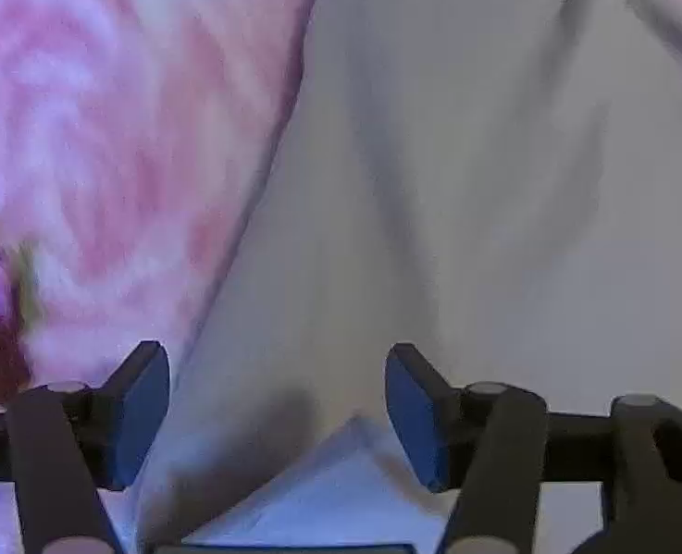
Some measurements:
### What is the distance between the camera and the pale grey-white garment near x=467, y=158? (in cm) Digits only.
26.3

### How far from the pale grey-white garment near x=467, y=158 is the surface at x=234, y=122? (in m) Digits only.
0.099

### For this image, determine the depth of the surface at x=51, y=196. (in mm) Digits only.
172

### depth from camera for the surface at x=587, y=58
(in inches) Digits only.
12.7

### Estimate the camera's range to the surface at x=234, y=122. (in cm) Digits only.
20.9

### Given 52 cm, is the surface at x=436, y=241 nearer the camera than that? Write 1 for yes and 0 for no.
1

